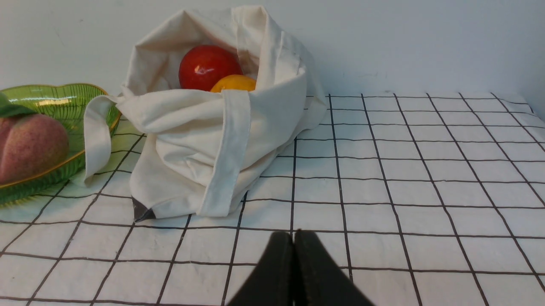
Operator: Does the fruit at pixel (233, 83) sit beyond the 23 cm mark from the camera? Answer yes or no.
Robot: Yes.
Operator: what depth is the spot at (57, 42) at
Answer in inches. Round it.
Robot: Around 22 in.
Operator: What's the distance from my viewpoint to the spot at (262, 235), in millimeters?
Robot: Around 356 mm.
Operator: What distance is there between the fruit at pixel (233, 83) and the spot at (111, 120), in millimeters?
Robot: Around 146 mm.
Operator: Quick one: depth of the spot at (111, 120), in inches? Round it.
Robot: Around 17 in.
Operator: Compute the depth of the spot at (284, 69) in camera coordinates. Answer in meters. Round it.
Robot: Around 0.45 m.
